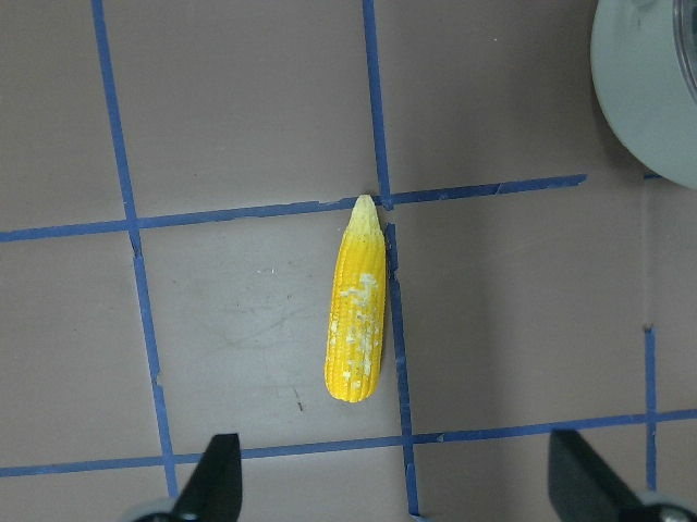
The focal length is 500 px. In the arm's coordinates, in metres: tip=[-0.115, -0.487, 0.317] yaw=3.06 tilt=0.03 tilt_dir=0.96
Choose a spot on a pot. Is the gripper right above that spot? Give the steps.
Pot: pixel (652, 86)
Where the gripper would land: (371, 284)
Error right in the image ≈ 0.199 m
Error up in the image ≈ 0.153 m
Image right, in the arm's axes = (cos(yaw), sin(yaw)) = (cos(3.06), sin(3.06)) = (-0.997, 0.082)
Image up, in the arm's axes = (-sin(yaw), cos(yaw)) = (-0.082, -0.997)
Move = error right × image right + error up × image up = 0.199 × (-0.997, 0.082) + 0.153 × (-0.082, -0.997) = (-0.211, -0.136) m
Goal = tip + move = (-0.115, -0.487) + (-0.211, -0.136) = (-0.326, -0.623) m
Distance to move = √((-0.211)² + (-0.136)²) = 0.251 m
Lined up (within 0.02 m)? 0.251 ≥ 0.02, so no
